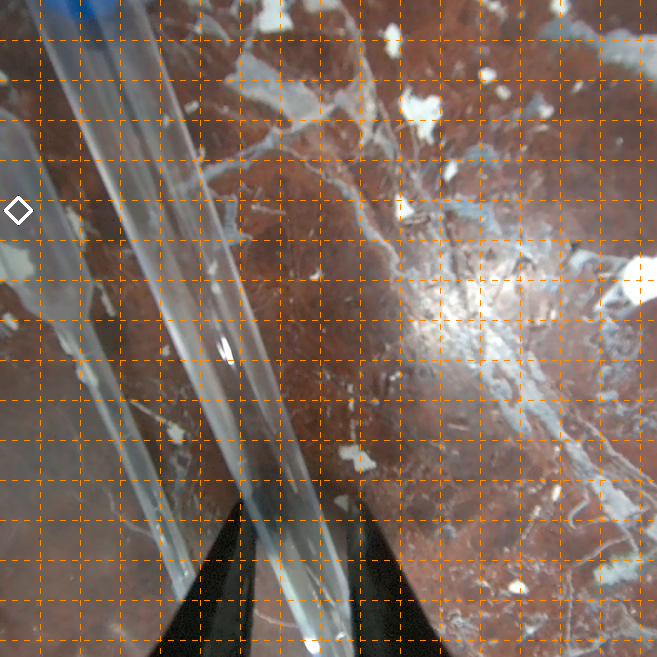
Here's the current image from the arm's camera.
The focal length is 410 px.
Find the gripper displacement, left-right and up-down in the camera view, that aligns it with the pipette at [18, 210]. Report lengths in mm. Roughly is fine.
left: 52 and up: 67
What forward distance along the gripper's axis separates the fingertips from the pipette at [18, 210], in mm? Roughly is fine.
14
